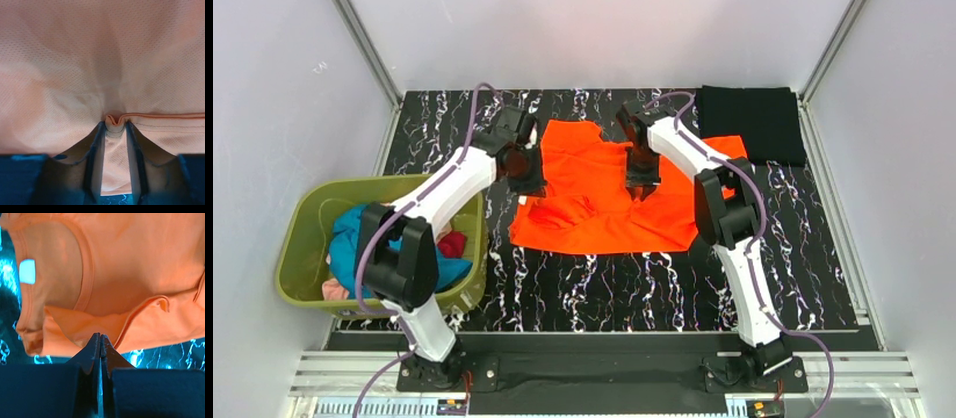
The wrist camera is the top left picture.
| the orange t-shirt seen at (115, 64) depth estimate (centimetres) | 11.3 |
| true distance the orange t-shirt seen at (115, 64) to pixel (44, 48) (centimetres) | 4.7 |
| deeper object, pixel (121, 117) vs pixel (12, 59) | pixel (121, 117) |
| depth at pixel (40, 21) (centimetres) | 10.0 |
| depth at pixel (102, 28) (centimetres) | 9.9 |
| distance from camera to pixel (44, 48) (centimetres) | 11.1 |
| camera range to pixel (131, 43) (centimetres) | 10.2 |
